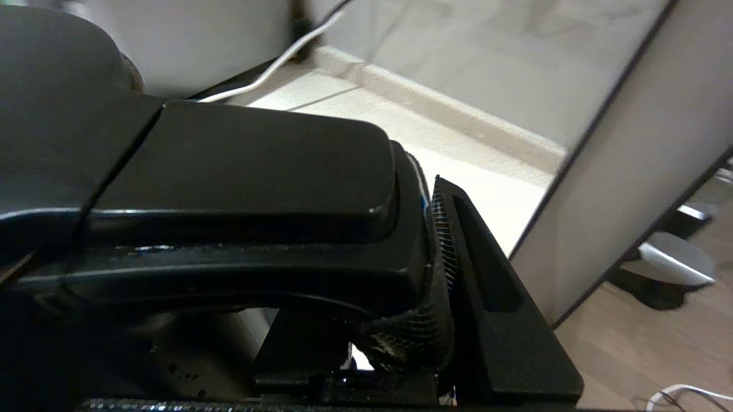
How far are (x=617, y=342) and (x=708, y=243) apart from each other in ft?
1.697

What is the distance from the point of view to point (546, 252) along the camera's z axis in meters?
0.674

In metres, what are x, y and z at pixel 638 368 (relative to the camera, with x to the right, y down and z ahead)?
(0.819, 0.492, 1.116)

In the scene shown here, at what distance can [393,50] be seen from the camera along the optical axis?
63.7 cm

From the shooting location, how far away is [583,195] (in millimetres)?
570

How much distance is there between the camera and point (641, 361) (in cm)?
113.4

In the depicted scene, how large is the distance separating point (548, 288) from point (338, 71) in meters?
0.589

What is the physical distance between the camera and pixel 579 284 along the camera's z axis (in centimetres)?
67.6

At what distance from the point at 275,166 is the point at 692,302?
1.721 meters

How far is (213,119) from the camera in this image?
7.4 cm

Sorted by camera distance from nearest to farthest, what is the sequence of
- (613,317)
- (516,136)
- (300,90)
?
(516,136), (300,90), (613,317)

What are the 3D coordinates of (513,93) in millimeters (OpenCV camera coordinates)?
(216, -172, 555)

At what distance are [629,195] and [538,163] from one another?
130 mm

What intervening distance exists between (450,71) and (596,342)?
40.37 inches

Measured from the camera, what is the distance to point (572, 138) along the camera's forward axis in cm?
53.6

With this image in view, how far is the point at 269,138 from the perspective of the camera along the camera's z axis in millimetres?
71

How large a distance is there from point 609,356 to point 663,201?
33.43 inches

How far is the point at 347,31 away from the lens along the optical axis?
0.666 meters

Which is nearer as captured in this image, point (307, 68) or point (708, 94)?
point (708, 94)

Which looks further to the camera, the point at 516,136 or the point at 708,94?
the point at 516,136

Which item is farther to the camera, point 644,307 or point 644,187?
point 644,307

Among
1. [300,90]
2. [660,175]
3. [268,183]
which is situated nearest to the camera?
[268,183]

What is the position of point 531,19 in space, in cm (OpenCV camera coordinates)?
(21.3, -24.8, 48.3)
